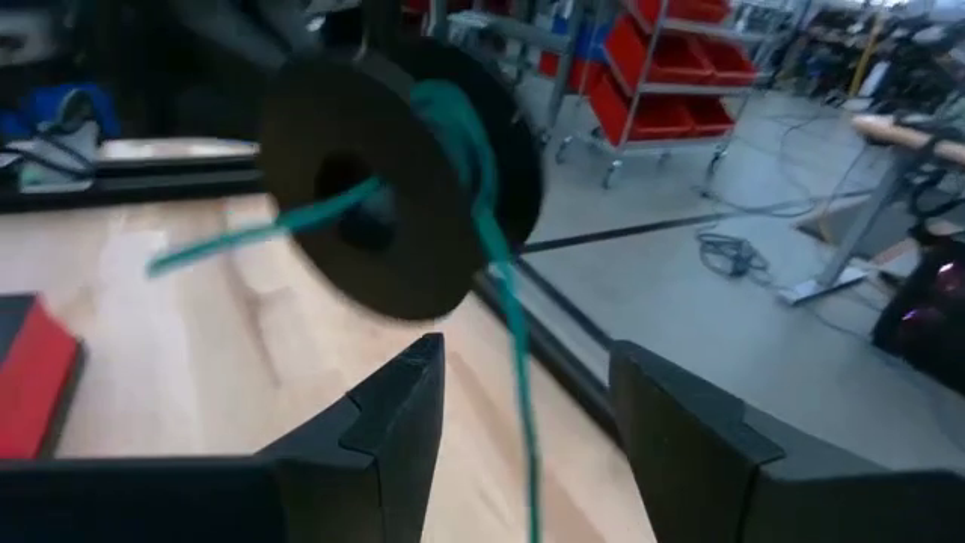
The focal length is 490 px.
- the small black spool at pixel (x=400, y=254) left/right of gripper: Left
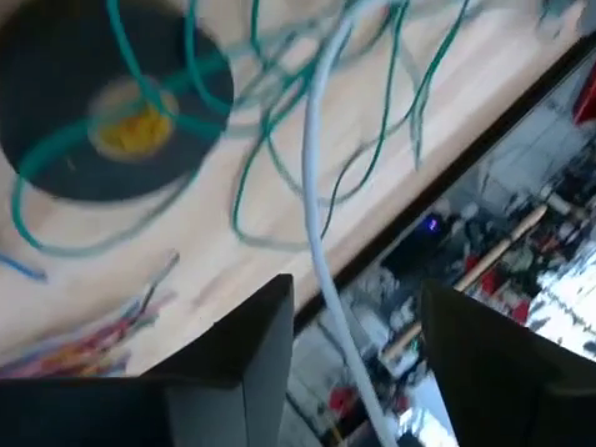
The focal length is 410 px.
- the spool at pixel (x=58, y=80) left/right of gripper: Left
